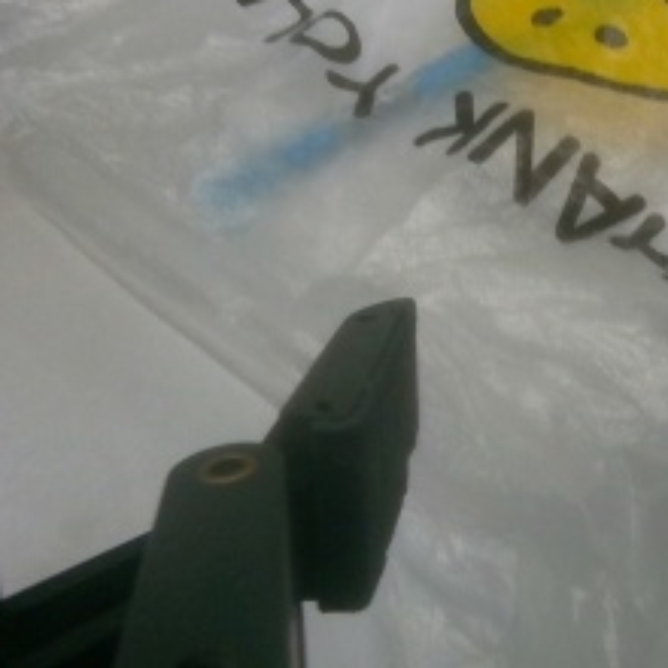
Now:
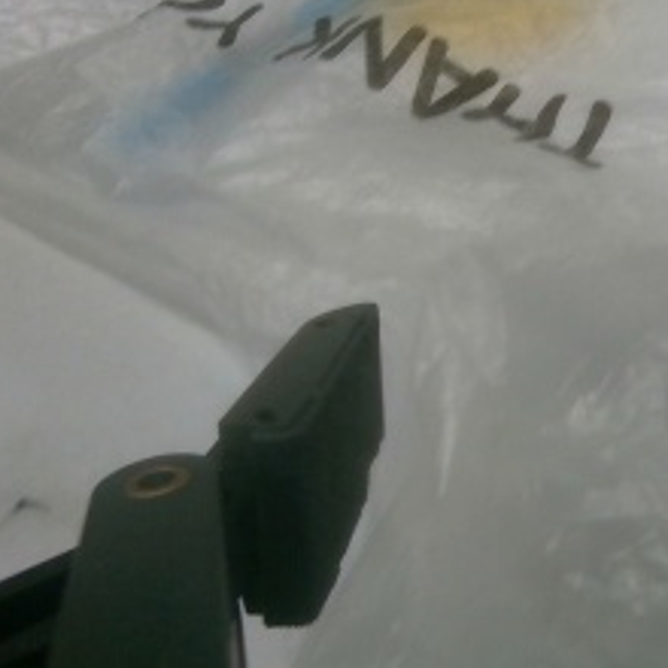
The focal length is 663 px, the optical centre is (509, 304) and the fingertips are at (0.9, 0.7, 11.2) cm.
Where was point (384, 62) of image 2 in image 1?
[534, 167]
